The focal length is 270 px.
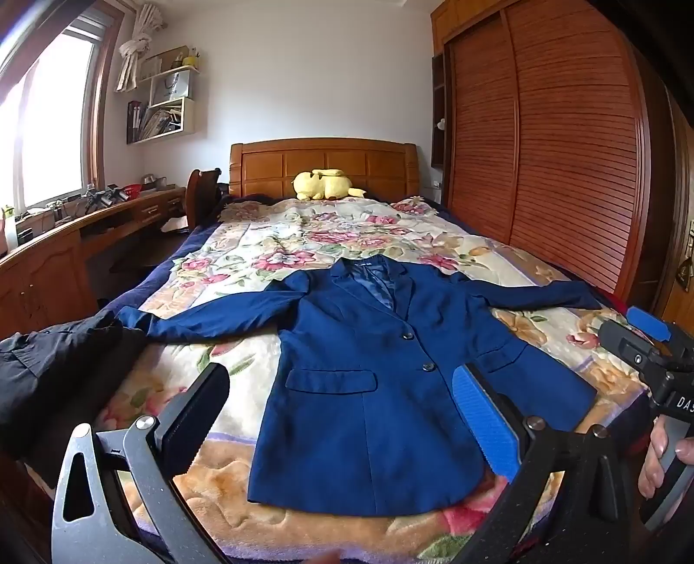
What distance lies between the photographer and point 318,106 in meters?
1.60

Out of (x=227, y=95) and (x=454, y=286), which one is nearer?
(x=454, y=286)

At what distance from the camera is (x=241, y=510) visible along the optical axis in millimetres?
177

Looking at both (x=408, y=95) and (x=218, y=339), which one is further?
(x=408, y=95)

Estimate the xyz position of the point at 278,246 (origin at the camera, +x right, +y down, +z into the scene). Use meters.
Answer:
(-0.219, -0.155, 0.908)

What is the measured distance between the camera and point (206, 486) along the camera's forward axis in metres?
0.19

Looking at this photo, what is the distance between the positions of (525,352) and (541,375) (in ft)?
0.20

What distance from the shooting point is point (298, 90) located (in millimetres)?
1522

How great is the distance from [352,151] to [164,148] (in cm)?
147.2

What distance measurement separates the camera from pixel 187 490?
0.579ft

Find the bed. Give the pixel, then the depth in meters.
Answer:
[243,243], 0.962 meters

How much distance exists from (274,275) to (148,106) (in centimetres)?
183.7

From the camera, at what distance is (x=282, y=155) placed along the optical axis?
1.66 metres

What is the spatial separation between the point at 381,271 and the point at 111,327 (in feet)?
2.02

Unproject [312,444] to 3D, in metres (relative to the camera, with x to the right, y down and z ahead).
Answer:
(-0.030, 0.164, 0.253)

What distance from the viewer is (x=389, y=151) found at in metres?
1.76

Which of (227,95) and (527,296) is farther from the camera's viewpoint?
(227,95)

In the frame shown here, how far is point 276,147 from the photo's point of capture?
5.372 feet

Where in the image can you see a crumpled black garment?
(57, 369)
